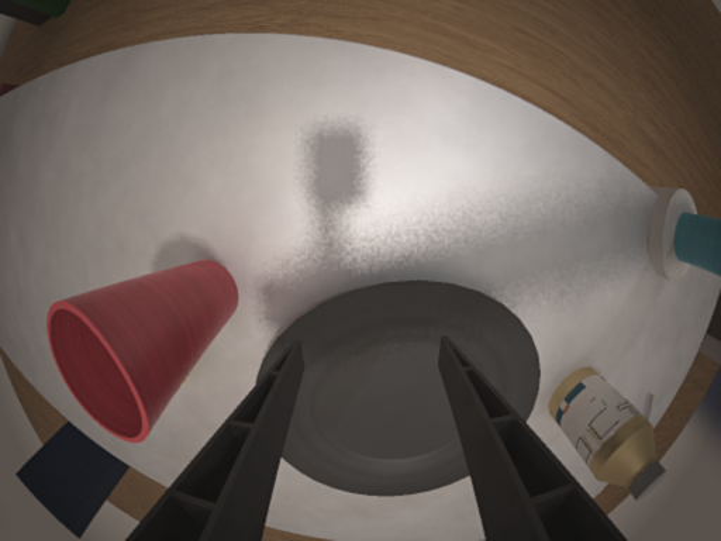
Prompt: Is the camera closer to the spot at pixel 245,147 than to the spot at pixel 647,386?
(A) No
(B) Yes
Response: (B)

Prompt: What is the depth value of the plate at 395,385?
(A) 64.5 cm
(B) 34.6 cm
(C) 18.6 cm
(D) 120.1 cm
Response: (C)

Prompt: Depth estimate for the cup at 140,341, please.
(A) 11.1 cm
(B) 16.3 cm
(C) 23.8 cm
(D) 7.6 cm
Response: (D)

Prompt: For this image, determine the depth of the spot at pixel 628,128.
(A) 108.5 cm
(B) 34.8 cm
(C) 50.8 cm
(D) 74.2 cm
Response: (D)

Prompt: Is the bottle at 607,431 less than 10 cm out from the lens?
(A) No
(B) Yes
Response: (A)

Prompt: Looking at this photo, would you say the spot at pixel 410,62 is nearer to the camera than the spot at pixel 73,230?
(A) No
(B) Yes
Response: (B)

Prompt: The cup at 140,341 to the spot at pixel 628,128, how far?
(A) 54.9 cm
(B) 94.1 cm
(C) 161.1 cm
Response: (C)

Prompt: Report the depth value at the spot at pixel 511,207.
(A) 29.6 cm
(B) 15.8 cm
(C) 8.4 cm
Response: (B)

